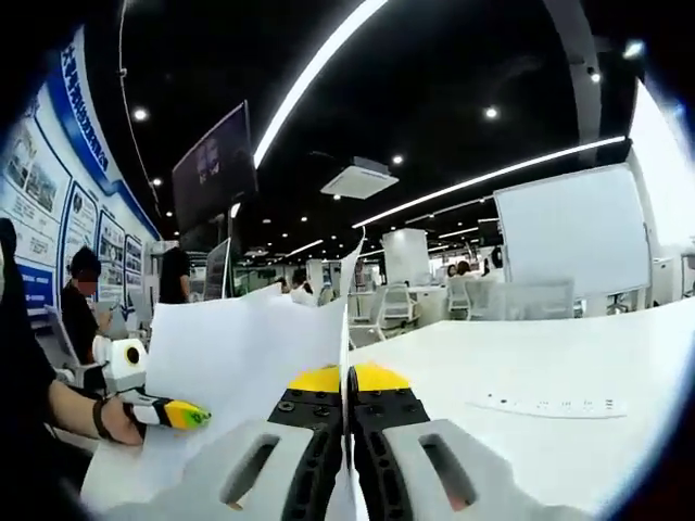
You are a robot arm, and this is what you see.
Query: What depth would a depth sensor at the camera report for point (316, 100)? Reply in plain English.
Result: Point (316, 100) lies at roughly 6.7ft from the camera.
Query: What depth would a depth sensor at the camera report for point (498, 101)? Reply in plain English.
Result: Point (498, 101) lies at roughly 5.8ft from the camera.
Query: What depth would a depth sensor at the camera report for point (478, 316)? Reply in plain English.
Result: Point (478, 316) lies at roughly 6.3ft from the camera.
Query: What depth would a depth sensor at the camera report for point (479, 197)? Reply in plain English.
Result: Point (479, 197) lies at roughly 14.2ft from the camera.
Query: What depth would a depth sensor at the camera report for point (302, 153)? Reply in plain English.
Result: Point (302, 153) lies at roughly 9.8ft from the camera.
Query: What depth would a depth sensor at the camera report for point (285, 240)? Reply in plain English.
Result: Point (285, 240) lies at roughly 16.7ft from the camera.
